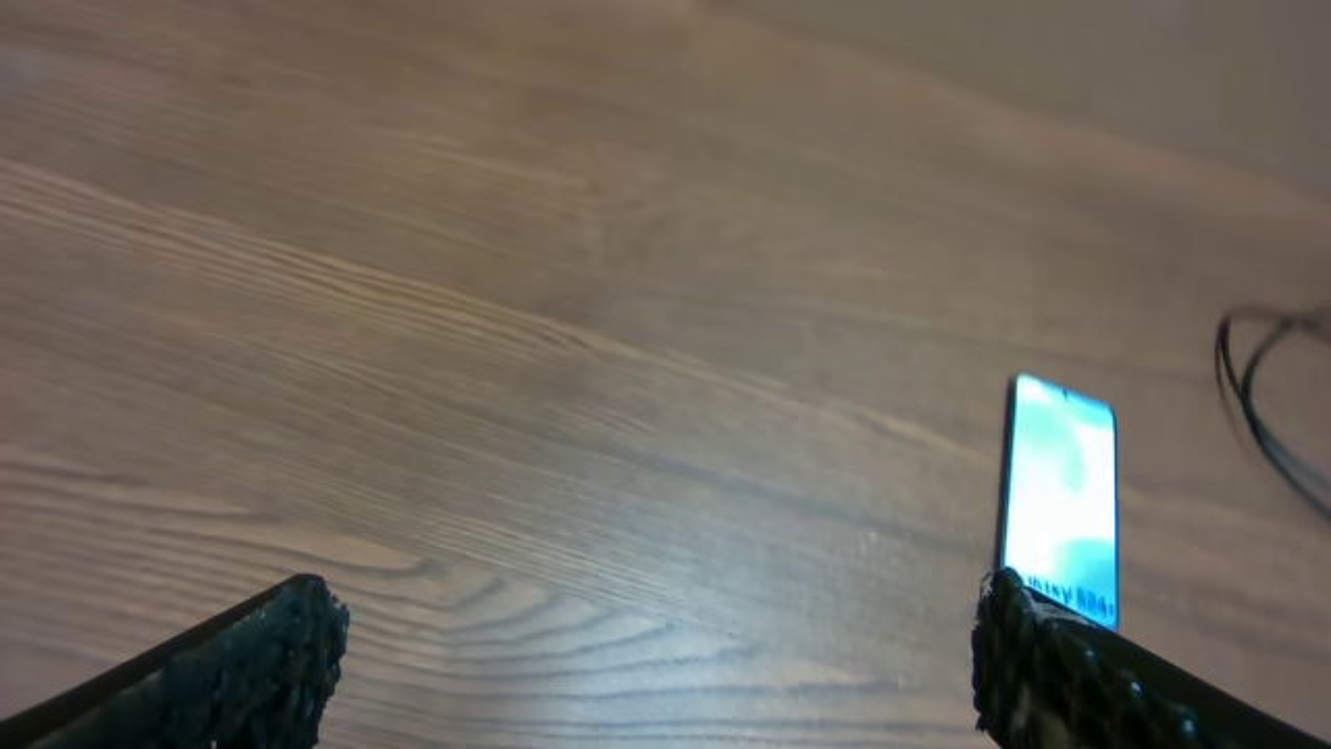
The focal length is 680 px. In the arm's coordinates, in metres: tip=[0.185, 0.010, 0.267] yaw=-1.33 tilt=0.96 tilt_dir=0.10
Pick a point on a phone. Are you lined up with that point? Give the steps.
Phone: pixel (1061, 454)
Going straight down, the gripper lands at: (552, 702)
Gap right in the image ≈ 0.322 m
Gap up in the image ≈ 0.153 m
Image right, in the arm's axes = (cos(yaw), sin(yaw)) = (cos(-1.33), sin(-1.33)) = (0.238, -0.971)
Image up, in the arm's axes = (-sin(yaw), cos(yaw)) = (0.971, 0.238)
Move = gap right × image right + gap up × image up = 0.322 × (0.238, -0.971) + 0.153 × (0.971, 0.238) = (0.225, -0.276) m
Target = tip + move = (0.185, 0.010) + (0.225, -0.276) = (0.410, -0.266) m
Distance to move = √(0.225² + (-0.276)²) = 0.356 m
Lined up (within 0.02 m)? 0.356 ≥ 0.02, so no
